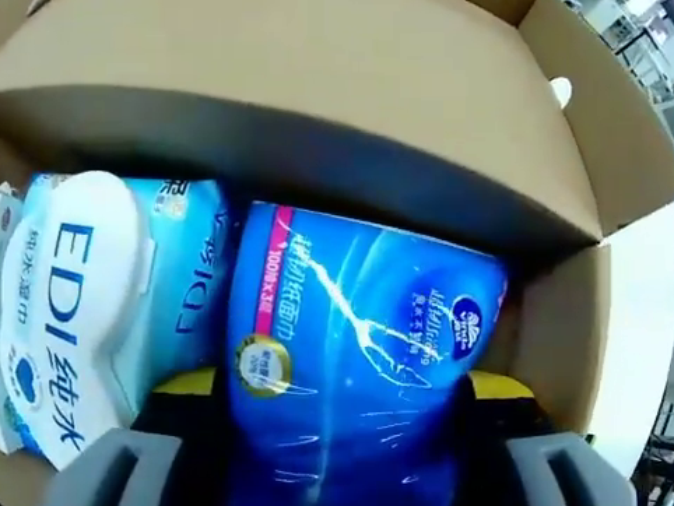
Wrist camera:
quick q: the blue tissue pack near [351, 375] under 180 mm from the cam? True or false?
True
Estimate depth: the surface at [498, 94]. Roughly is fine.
74 mm
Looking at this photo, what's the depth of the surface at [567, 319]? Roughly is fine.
73 mm
